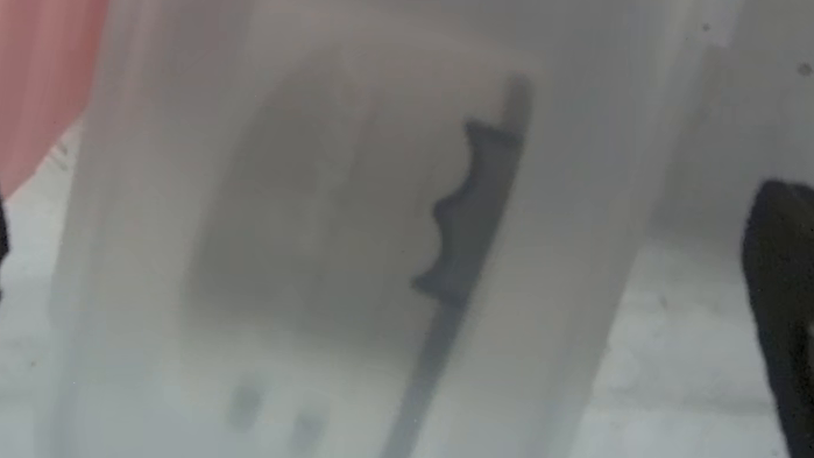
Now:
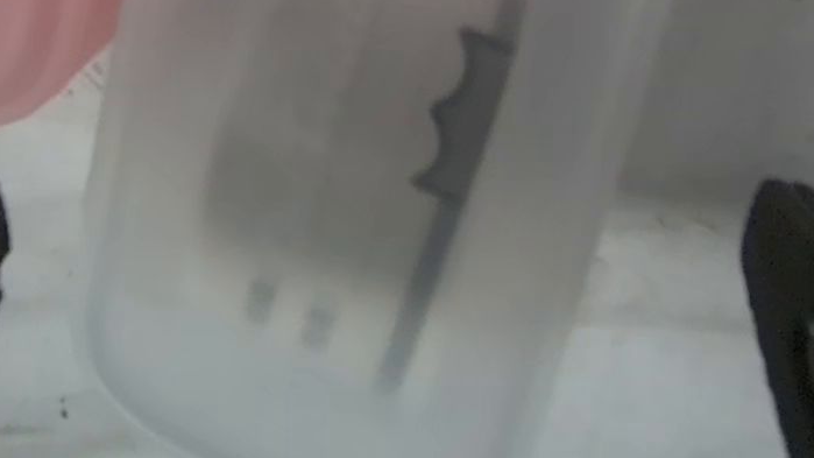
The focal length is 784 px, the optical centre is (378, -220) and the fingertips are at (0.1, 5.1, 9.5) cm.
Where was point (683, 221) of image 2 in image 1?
[686, 302]
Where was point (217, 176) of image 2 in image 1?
[199, 272]
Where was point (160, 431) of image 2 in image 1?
out of view
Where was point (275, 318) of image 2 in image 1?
[261, 425]
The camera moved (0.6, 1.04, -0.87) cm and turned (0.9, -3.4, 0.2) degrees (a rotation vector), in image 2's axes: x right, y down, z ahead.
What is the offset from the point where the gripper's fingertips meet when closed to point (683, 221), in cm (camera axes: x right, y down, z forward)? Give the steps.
Same point in image 1: (686, 302)
Lens distortion: small
Corrected for the turn = (686, 302) rotated by (-0.9, 3.4, -0.2) degrees = (747, 333)
Parallax in y = 333 - 221 = 112 px
Pixels from centre = 333 - (-220) = 553 px
Depth = (focal length * move down - pixels from centre * move ahead) / parallax = (784 * 1.04 - 553 * (-0.87)) / 112 = (815.36 - (-481.11)) / 112 = 1296.47 / 112 = 11.6 cm
Right of the camera ~ 4.5 cm
Down from the camera ~ 6.1 cm
Offset = (right, down, depth) - fingertips = (4.5, 6.1, 11.6) - (0.1, 5.1, 9.5) = (4.4, 1.0, 2.1) cm
Is that point where the fingertips would close? no
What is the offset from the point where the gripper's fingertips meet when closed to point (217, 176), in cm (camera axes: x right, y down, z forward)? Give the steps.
Same point in image 1: (199, 272)
Lens distortion: small
Corrected for the turn = (199, 272) rotated by (-0.9, 3.4, -0.2) degrees = (248, 284)
Parallax in y = 284 - 176 = 108 px
Pixels from centre = 284 - (-220) = 504 px
Depth = (focal length * move down - pixels from centre * move ahead) / parallax = (784 * 1.04 - 504 * (-0.87)) / 108 = (815.36 - (-438.48)) / 108 = 1253.84 / 108 = 11.6 cm
Right of the camera ~ -2.4 cm
Down from the camera ~ 5.5 cm
Offset = (right, down, depth) - fingertips = (-2.4, 5.5, 11.6) - (0.1, 5.1, 9.5) = (-2.5, 0.4, 2.1) cm
Is that point where the fingertips would close? no
